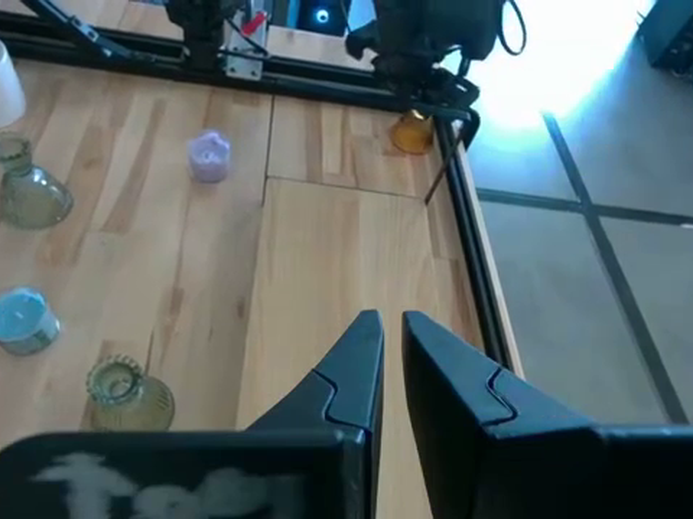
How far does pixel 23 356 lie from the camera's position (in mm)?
435

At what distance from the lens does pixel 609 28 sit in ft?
10.554

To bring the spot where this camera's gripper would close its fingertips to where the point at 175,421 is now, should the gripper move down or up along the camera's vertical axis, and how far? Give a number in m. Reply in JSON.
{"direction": "down", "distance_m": 0.130}

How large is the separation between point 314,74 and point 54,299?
19.52 inches

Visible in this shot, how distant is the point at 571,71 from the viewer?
2750 millimetres

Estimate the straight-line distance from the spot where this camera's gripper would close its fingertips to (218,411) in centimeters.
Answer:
38.0

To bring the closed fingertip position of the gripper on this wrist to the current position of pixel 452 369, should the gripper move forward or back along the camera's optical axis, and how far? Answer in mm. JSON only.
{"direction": "back", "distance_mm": 34}

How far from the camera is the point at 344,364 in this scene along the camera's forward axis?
0.077 meters

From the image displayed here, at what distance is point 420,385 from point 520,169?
219.0cm

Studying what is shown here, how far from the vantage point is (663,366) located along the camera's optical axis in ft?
5.331

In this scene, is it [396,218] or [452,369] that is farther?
[396,218]

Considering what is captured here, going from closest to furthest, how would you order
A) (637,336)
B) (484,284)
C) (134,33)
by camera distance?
(484,284) → (134,33) → (637,336)

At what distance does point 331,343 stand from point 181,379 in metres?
0.147

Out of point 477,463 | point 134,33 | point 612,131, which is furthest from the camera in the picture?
point 612,131

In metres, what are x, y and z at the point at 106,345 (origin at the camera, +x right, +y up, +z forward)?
(-0.231, -0.083, 0.456)

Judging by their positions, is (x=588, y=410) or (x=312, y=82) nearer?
(x=312, y=82)

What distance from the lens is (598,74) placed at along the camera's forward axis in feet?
9.154

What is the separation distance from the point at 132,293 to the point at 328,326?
0.209m

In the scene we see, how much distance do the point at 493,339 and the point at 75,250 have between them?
0.469m

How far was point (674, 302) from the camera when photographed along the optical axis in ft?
5.959

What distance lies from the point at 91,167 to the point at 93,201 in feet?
0.174

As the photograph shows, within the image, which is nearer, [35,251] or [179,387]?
[179,387]

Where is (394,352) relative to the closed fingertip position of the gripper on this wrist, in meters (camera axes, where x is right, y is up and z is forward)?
(0.035, -0.074, 0.354)

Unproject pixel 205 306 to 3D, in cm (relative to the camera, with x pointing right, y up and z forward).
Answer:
(-14.8, -4.9, 49.9)

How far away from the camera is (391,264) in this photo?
523 millimetres

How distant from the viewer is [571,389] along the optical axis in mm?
1493

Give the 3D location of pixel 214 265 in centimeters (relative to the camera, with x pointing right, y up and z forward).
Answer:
(-14.7, -0.7, 52.8)
